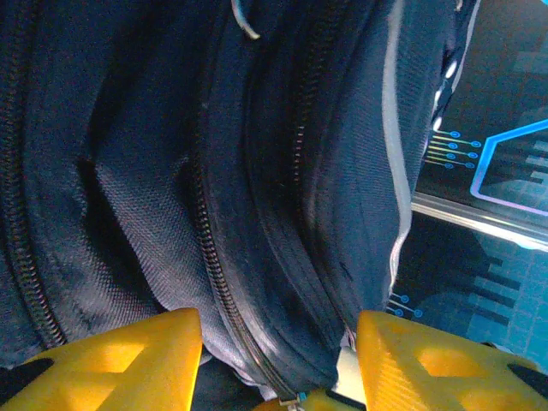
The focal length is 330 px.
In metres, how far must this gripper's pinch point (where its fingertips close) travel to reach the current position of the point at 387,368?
0.033

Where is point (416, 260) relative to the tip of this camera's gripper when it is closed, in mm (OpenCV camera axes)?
(359, 106, 745)

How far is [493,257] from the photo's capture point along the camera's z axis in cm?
78.3

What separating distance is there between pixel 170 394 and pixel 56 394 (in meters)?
0.022

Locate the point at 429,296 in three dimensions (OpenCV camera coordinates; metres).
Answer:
(0.373, 0.220, 0.794)

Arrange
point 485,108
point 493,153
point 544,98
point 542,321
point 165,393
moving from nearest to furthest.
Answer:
point 165,393 → point 544,98 → point 485,108 → point 493,153 → point 542,321

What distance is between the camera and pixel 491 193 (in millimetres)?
736

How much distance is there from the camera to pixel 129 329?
0.076 metres

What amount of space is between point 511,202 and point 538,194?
64 mm

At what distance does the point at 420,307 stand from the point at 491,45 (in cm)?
57.6

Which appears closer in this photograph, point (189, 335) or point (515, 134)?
point (189, 335)

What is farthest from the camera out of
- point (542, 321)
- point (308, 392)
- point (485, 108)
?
point (542, 321)

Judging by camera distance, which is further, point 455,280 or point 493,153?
point 455,280

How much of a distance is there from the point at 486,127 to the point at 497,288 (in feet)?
1.301

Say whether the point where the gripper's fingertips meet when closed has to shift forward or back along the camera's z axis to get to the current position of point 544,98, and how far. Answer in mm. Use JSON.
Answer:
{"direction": "forward", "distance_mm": 389}

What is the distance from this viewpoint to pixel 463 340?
7.2 cm

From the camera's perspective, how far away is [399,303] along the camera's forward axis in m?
0.810

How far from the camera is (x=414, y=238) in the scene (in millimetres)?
861

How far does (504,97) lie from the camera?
511 millimetres

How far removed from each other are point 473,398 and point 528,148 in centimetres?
67.5

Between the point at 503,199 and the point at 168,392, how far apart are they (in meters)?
0.847

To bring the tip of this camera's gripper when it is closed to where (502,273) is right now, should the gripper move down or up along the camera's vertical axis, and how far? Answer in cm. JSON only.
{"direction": "down", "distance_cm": 12.4}

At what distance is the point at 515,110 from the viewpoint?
524 mm

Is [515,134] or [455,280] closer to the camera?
[515,134]

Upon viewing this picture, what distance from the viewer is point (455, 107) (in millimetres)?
577

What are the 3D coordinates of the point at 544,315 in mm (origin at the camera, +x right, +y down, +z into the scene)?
(579, 237, 707)

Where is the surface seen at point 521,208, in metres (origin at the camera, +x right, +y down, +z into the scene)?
(0.546, 0.008, 0.728)
